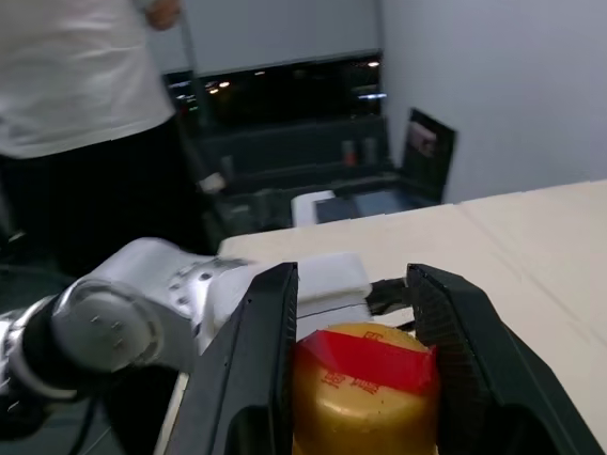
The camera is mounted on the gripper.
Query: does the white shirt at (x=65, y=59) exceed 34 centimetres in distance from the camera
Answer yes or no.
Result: yes
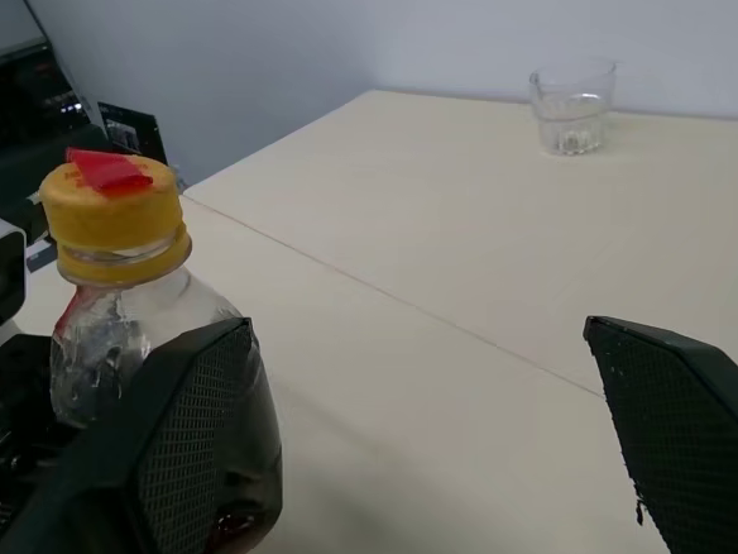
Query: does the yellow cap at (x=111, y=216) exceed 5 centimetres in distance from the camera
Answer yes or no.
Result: yes
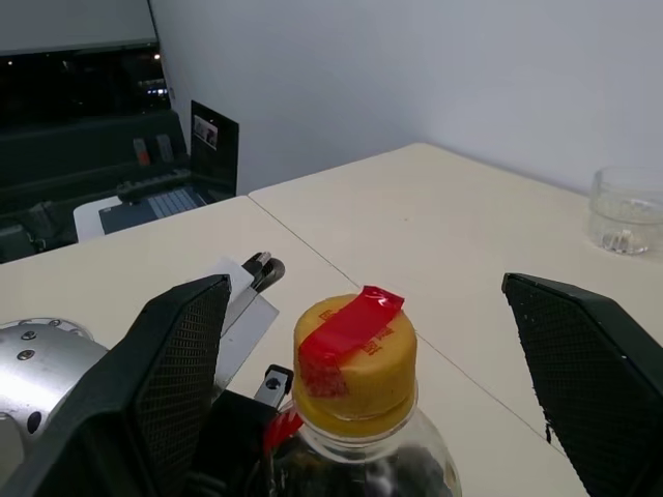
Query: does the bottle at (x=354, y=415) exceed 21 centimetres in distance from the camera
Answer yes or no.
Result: no
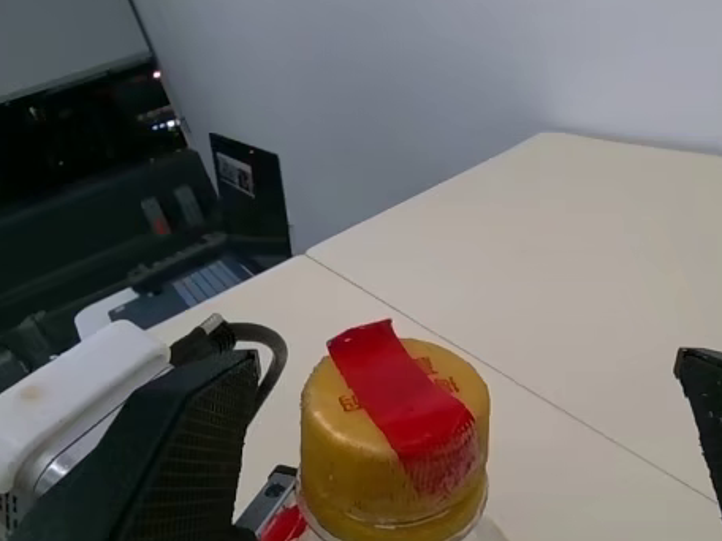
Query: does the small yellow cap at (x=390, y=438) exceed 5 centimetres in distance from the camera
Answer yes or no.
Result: yes
